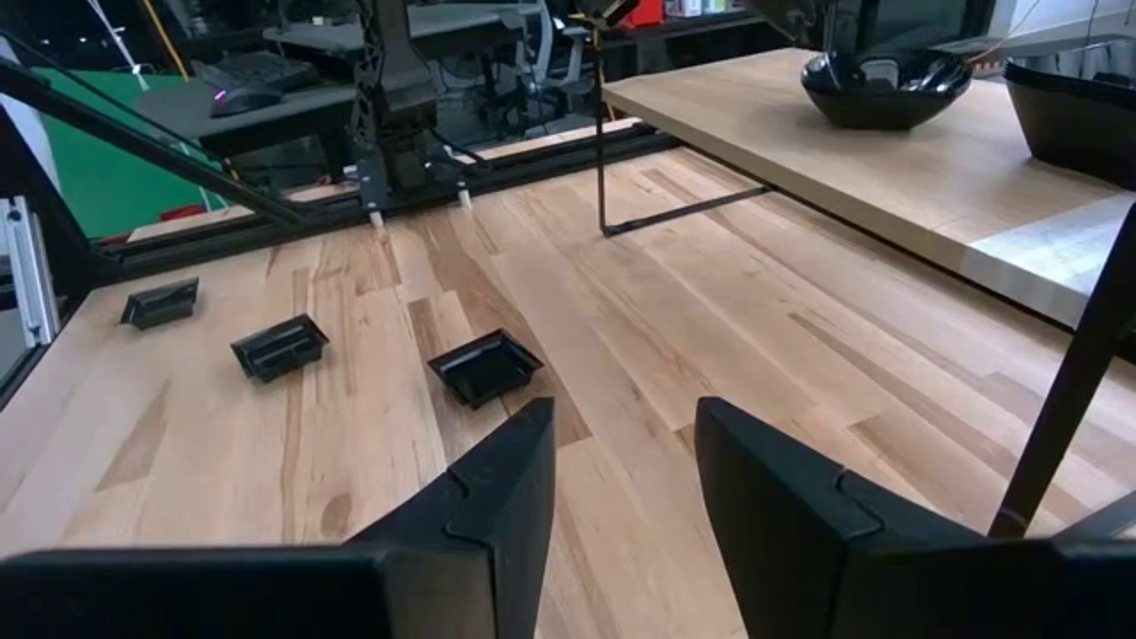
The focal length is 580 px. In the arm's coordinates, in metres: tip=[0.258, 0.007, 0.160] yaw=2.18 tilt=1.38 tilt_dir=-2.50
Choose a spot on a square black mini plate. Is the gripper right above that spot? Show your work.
Square black mini plate: at (487, 366)
Where the gripper would land: below the picture
Offset right in the picture ≈ -0.101 m
Offset up in the picture ≈ 0.243 m
Picture right, in the arm's axes = (cos(yaw), sin(yaw)) = (cos(2.18), sin(2.18)) = (-0.572, 0.820)
Picture up, in the arm's axes = (-sin(yaw), cos(yaw)) = (-0.820, -0.572)
Move = offset right * picture right + offset up * picture up = -0.101 * (-0.572, 0.820) + 0.243 * (-0.820, -0.572) = (-0.141, -0.222) m
Target = tip + move = (0.258, 0.007) + (-0.141, -0.222) = (0.117, -0.215) m
Length of the move = sqrt((-0.141)^2 + (-0.222)^2) = 0.263 m
Lined up (within 0.02 m)? 0.263 >= 0.02, so no
